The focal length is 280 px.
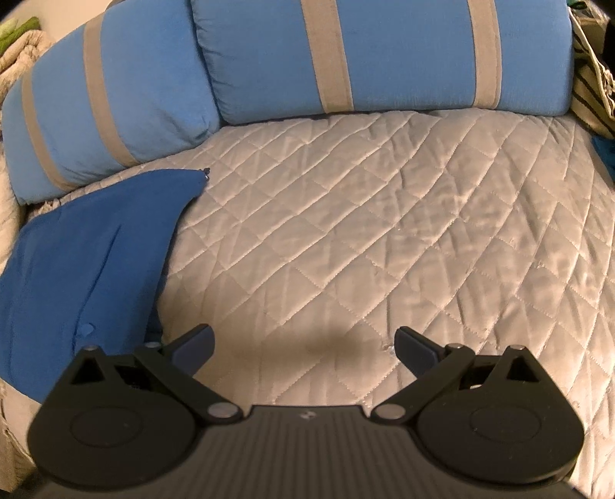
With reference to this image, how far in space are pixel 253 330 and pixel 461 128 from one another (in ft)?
1.102

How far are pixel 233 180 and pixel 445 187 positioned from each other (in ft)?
0.870

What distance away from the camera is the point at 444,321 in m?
0.200

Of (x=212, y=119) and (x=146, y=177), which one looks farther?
(x=212, y=119)

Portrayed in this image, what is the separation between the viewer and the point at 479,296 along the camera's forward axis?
0.654 feet

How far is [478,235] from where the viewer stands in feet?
0.751

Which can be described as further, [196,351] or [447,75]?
[447,75]

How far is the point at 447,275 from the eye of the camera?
221 millimetres

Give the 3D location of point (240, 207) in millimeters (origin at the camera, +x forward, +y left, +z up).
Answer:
(333, 76, 65)

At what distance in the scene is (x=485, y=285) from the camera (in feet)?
0.661

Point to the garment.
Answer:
(85, 261)

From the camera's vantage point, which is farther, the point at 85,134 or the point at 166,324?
the point at 85,134

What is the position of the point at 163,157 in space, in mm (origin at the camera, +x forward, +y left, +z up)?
(446, 256, 189)

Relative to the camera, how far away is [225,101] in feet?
1.274

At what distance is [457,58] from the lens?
10.44 inches

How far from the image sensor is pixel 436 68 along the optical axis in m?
0.286

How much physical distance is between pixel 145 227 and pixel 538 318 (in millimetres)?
393

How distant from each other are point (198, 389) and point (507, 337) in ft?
0.714
